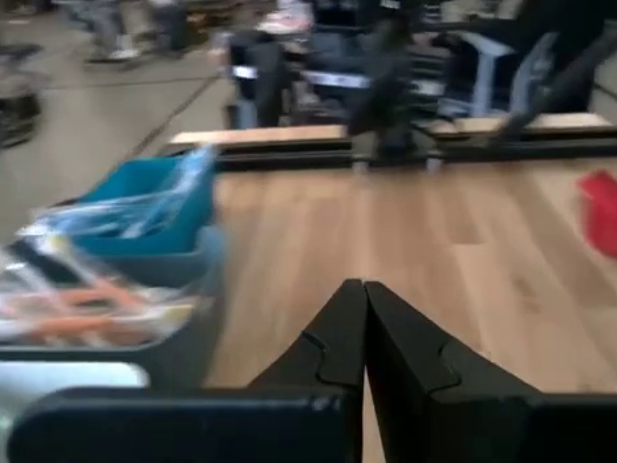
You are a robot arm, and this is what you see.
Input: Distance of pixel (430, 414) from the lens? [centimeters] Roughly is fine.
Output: ~6 cm.
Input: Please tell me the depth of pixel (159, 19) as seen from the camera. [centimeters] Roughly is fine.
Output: ~509 cm.
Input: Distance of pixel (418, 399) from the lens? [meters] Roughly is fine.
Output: ~0.06 m.
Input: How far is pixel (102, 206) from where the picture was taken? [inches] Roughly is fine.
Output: ~19 in.
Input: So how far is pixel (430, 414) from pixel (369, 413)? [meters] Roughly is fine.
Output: ~0.27 m.
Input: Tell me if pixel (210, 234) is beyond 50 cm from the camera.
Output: No.
